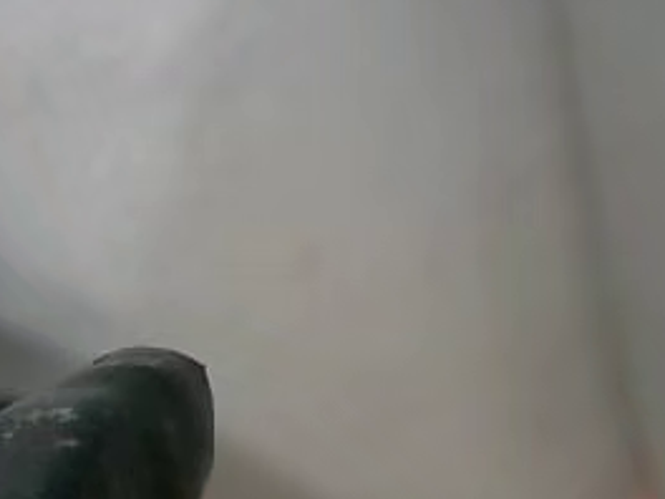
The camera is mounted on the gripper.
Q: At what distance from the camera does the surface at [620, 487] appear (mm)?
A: 880 millimetres
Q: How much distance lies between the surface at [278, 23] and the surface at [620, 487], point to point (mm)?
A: 491 millimetres
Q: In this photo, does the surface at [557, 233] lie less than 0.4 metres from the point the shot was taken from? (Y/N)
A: N
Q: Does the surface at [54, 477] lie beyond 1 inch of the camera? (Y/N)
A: Y
